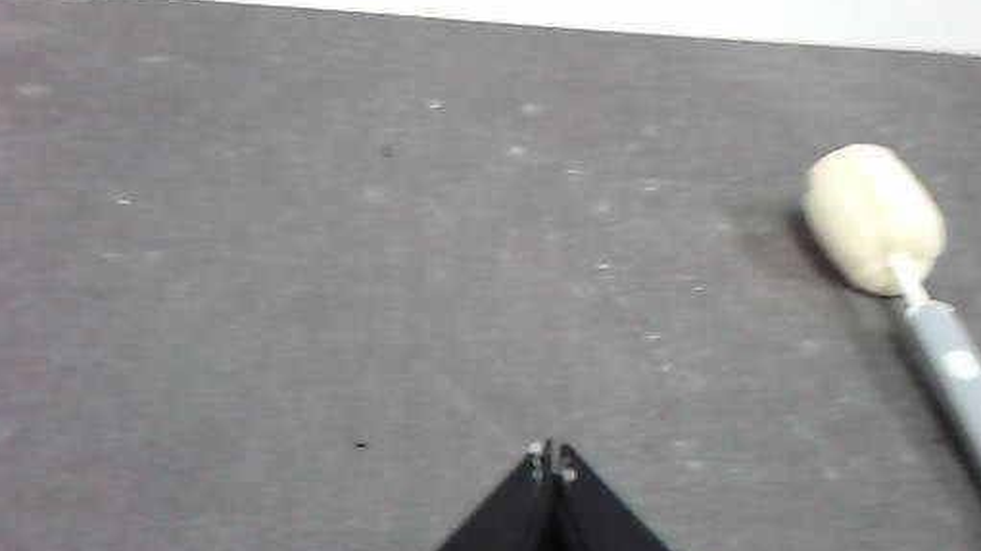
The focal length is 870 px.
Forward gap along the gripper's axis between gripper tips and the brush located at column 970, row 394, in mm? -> 185 mm.
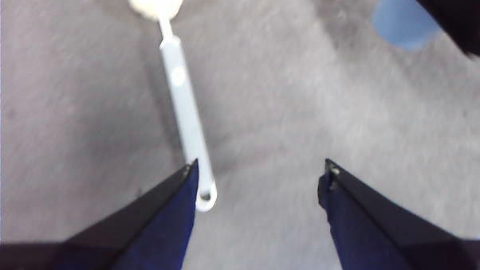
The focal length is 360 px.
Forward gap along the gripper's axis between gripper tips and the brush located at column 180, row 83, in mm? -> 206 mm.
